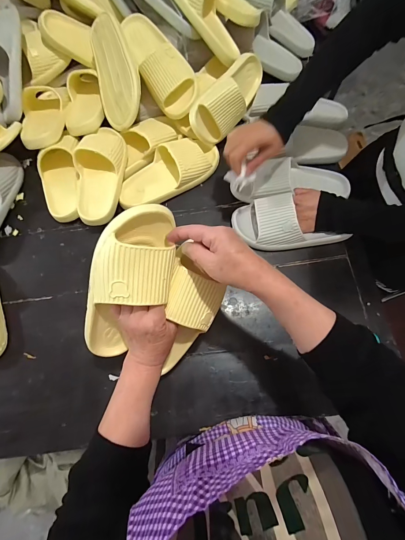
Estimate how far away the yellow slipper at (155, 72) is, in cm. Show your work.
Edge pixels: (130, 15), (188, 112)
True size across the view: about 26.1 cm
Size in pixels = sqrt((188 - 130)^2 + (112 - 15)^2) = 113 px
Focal length: about 260 px
Depth = focal length * true size / size in pixels = 260 * 26.1 / 113 = 60.1 cm
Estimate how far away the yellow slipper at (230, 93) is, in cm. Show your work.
Edge pixels: (260, 64), (194, 134)
True size across the view: about 22.3 cm
Size in pixels = sqrt((260 - 194)^2 + (134 - 64)^2) = 96 px
Depth = focal length * true size / size in pixels = 260 * 22.3 / 96 = 60.4 cm
